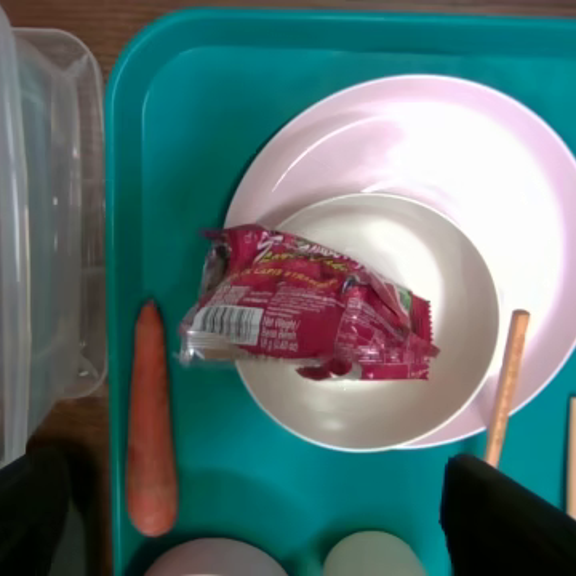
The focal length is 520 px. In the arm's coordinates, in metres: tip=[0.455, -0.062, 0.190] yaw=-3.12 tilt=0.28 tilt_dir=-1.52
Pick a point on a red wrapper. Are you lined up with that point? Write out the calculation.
Red wrapper: pixel (296, 306)
Going straight down, the gripper lands at: (258, 316)
Gap right in the picture ~ 0.017 m
Gap up in the picture ~ 0.003 m
Picture right, in the arm's axes = (cos(yaw), sin(yaw)) = (cos(-3.12), sin(-3.12)) = (-1.000, -0.022)
Picture up, in the arm's axes = (-sin(yaw), cos(yaw)) = (0.022, -1.000)
Move = gap right * picture right + gap up * picture up = 0.017 * (-1.000, -0.022) + 0.003 * (0.022, -1.000) = (-0.017, -0.003) m
Goal = tip + move = (0.455, -0.062) + (-0.017, -0.003) = (0.438, -0.065) m
Distance to move = sqrt((-0.017)**2 + (-0.003)**2) = 0.017 m
Lined up (within 0.02 m)? 0.017 < 0.02, so yes
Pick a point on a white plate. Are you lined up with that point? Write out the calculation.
White plate: pixel (428, 138)
Going straight down, the gripper lands at: (258, 316)
Gap right in the picture ~ 0.083 m
Gap up in the picture ~ 0.079 m
Picture right, in the arm's axes = (cos(yaw), sin(yaw)) = (cos(-3.12), sin(-3.12)) = (-1.000, -0.022)
Picture up, in the arm's axes = (-sin(yaw), cos(yaw)) = (0.022, -1.000)
Move = gap right * picture right + gap up * picture up = 0.083 * (-1.000, -0.022) + 0.079 * (0.022, -1.000) = (-0.081, -0.081) m
Goal = tip + move = (0.455, -0.062) + (-0.081, -0.081) = (0.374, -0.143) m
Distance to move = sqrt((-0.081)**2 + (-0.081)**2) = 0.115 m
Lined up (within 0.02 m)? 0.115 >= 0.02, so no
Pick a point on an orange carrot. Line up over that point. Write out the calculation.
Orange carrot: pixel (151, 477)
Going straight down, the gripper lands at: (258, 316)
Gap right in the picture ~ -0.056 m
Gap up in the picture ~ -0.099 m
Picture right, in the arm's axes = (cos(yaw), sin(yaw)) = (cos(-3.12), sin(-3.12)) = (-1.000, -0.022)
Picture up, in the arm's axes = (-sin(yaw), cos(yaw)) = (0.022, -1.000)
Move = gap right * picture right + gap up * picture up = -0.056 * (-1.000, -0.022) + (-0.099) * (0.022, -1.000) = (0.054, 0.100) m
Goal = tip + move = (0.455, -0.062) + (0.054, 0.100) = (0.509, 0.038) m
Distance to move = sqrt(0.054**2 + 0.100**2) = 0.114 m
Lined up before moving (within 0.02 m)? 0.114 >= 0.02, so no
